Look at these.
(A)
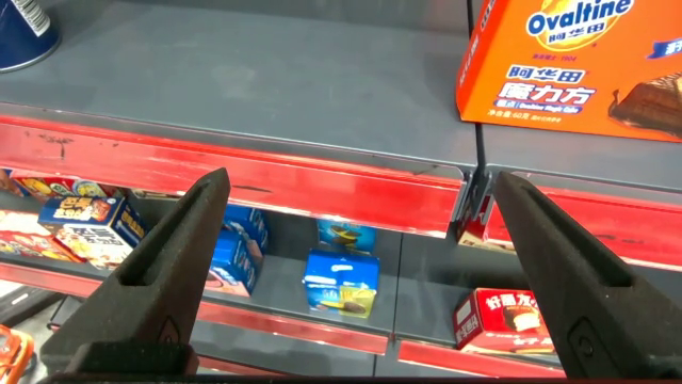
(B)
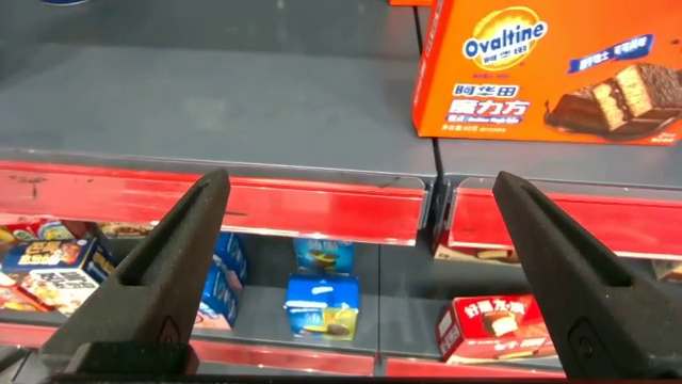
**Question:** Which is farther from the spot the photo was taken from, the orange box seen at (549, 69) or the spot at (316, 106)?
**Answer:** The spot at (316, 106)

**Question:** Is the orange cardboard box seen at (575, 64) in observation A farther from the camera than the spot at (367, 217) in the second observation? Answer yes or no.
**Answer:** No

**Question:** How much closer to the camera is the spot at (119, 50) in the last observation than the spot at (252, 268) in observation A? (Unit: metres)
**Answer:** 0.243 meters

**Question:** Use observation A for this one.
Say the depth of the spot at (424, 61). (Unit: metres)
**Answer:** 0.273 meters

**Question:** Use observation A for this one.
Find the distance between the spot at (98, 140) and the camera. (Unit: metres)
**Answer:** 0.229 meters

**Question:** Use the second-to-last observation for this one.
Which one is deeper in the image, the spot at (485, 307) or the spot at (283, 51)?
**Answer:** The spot at (485, 307)

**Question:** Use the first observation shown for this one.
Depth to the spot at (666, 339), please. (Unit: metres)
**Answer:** 0.066 meters

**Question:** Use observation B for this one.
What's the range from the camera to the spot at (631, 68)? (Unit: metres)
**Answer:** 0.201 meters

